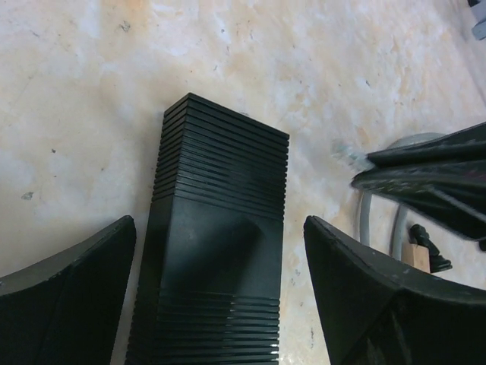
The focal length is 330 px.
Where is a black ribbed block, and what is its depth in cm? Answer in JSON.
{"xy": [206, 311], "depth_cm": 13.9}
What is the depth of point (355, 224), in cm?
24.9
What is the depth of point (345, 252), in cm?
10.2
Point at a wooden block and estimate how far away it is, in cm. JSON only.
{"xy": [414, 252], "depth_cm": 26.0}
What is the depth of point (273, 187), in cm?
17.4
